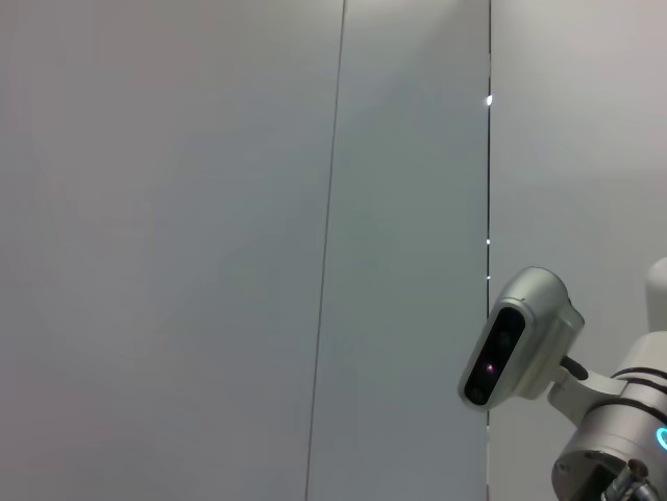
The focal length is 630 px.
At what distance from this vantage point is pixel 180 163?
545mm

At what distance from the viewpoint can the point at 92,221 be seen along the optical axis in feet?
1.555

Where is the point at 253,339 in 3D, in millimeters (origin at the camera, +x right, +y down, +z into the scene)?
(-67, 79, 580)

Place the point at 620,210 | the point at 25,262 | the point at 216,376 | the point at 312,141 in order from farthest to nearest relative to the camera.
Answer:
the point at 620,210
the point at 312,141
the point at 216,376
the point at 25,262

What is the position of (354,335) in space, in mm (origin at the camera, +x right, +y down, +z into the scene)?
(31, 91, 701)

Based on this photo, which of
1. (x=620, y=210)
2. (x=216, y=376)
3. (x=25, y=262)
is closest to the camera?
(x=25, y=262)

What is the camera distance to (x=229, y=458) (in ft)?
1.772

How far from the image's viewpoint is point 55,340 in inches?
17.27

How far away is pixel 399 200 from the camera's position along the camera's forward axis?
808 millimetres

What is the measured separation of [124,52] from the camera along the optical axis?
1.698 feet

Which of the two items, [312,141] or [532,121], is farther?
[532,121]

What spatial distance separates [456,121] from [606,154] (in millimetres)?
213

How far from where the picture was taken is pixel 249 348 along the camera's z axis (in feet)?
1.884

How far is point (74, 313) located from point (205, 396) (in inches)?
5.25

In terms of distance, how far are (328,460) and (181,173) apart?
0.318 meters

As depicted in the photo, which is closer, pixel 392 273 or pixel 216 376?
pixel 216 376

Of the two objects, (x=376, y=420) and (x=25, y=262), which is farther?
(x=376, y=420)

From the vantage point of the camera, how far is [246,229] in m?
0.594

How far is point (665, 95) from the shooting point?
867 mm

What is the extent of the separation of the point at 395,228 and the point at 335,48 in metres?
0.227

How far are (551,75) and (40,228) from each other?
79.9cm

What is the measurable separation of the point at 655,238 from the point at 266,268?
54.8cm

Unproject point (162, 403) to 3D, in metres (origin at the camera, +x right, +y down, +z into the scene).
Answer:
(-0.128, 0.117, 0.496)
